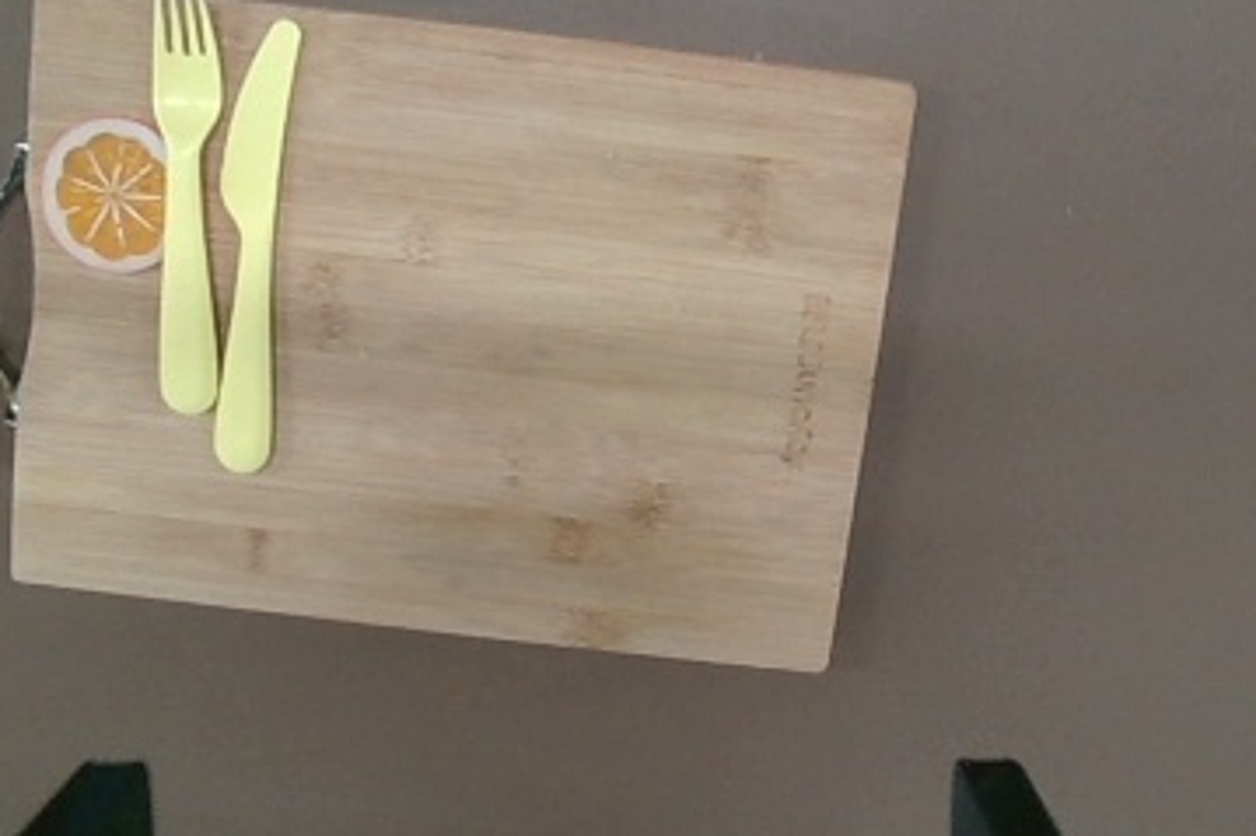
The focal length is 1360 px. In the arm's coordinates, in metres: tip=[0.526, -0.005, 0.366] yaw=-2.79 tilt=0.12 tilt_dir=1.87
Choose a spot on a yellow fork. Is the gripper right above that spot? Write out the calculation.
Yellow fork: at (190, 89)
Where the gripper would land: (618, 250)
Error right in the image ≈ -0.156 m
Error up in the image ≈ 0.065 m
Image right, in the arm's axes = (cos(yaw), sin(yaw)) = (cos(-2.79), sin(-2.79)) = (-0.939, -0.344)
Image up, in the arm's axes = (-sin(yaw), cos(yaw)) = (0.344, -0.939)
Move = error right * image right + error up * image up = -0.156 * (-0.939, -0.344) + 0.065 * (0.344, -0.939) = (0.169, -0.007) m
Goal = tip + move = (0.526, -0.005) + (0.169, -0.007) = (0.695, -0.012) m
Distance to move = sqrt(0.169^2 + (-0.007)^2) = 0.169 m
Lined up (within 0.02 m)? 0.169 >= 0.02, so no
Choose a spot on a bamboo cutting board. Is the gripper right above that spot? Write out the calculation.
Bamboo cutting board: at (579, 288)
Where the gripper would land: (618, 250)
Error right in the image ≈ -0.016 m
Error up in the image ≈ -0.013 m
Image right, in the arm's axes = (cos(yaw), sin(yaw)) = (cos(-2.79), sin(-2.79)) = (-0.939, -0.344)
Image up, in the arm's axes = (-sin(yaw), cos(yaw)) = (0.344, -0.939)
Move = error right * image right + error up * image up = -0.016 * (-0.939, -0.344) + (-0.013) * (0.344, -0.939) = (0.011, 0.018) m
Goal = tip + move = (0.526, -0.005) + (0.011, 0.018) = (0.537, 0.013) m
Distance to move = sqrt(0.011^2 + 0.018^2) = 0.021 m
Lined up (within 0.02 m)? 0.021 >= 0.02, so no
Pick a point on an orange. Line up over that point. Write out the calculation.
Orange: at (106, 166)
Where the gripper would land: (618, 250)
Error right in the image ≈ -0.191 m
Error up in the image ≈ 0.037 m
Image right, in the arm's axes = (cos(yaw), sin(yaw)) = (cos(-2.79), sin(-2.79)) = (-0.939, -0.344)
Image up, in the arm's axes = (-sin(yaw), cos(yaw)) = (0.344, -0.939)
Move = error right * image right + error up * image up = -0.191 * (-0.939, -0.344) + 0.037 * (0.344, -0.939) = (0.192, 0.031) m
Goal = tip + move = (0.526, -0.005) + (0.192, 0.031) = (0.718, 0.026) m
Distance to move = sqrt(0.192^2 + 0.031^2) = 0.194 m
Lined up to begin with (within 0.02 m)? 0.194 >= 0.02, so no
